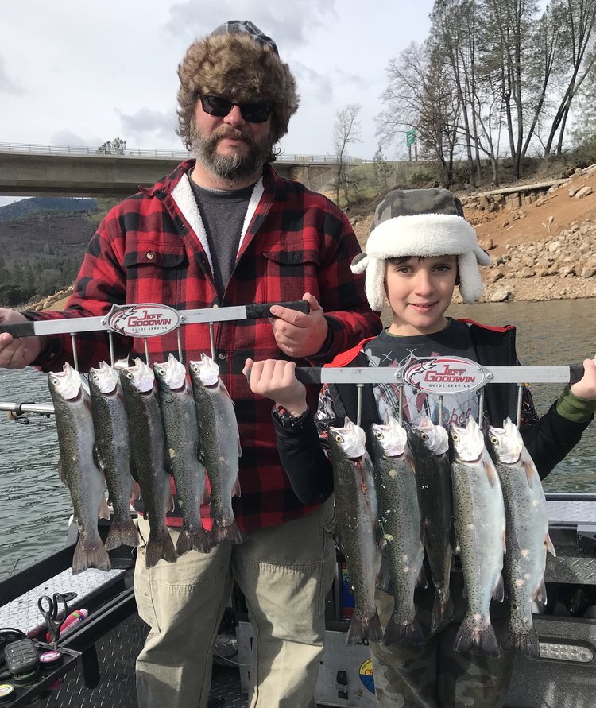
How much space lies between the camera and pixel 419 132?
42469 millimetres

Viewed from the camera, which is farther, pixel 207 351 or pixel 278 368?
pixel 207 351

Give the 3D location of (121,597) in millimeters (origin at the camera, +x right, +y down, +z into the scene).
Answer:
(-1048, 1448, 3541)

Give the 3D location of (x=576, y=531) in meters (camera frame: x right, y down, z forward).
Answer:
(1.38, 0.89, 2.96)

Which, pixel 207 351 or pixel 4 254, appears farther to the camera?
pixel 4 254

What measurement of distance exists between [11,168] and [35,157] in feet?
5.19

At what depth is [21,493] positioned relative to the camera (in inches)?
422

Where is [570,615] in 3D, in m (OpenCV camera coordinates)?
(1.39, 1.34, 3.05)

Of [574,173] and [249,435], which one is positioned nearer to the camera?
[249,435]

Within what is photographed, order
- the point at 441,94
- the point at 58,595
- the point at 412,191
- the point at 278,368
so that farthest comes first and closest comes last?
the point at 441,94 > the point at 58,595 > the point at 412,191 > the point at 278,368

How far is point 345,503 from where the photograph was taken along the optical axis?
220cm

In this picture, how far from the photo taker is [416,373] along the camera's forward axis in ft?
6.83

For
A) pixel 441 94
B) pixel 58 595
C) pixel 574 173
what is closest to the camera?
pixel 58 595

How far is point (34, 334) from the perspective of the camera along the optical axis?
228cm

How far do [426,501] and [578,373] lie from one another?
695 millimetres

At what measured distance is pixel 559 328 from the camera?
60.2 ft

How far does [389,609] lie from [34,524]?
8.65m

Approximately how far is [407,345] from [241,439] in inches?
34.2

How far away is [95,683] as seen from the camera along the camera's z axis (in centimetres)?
324

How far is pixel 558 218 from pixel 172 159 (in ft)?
83.4

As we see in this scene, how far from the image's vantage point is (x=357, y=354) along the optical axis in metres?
2.58

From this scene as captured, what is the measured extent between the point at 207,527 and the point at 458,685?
1.25 meters

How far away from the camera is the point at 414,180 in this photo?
44000 mm
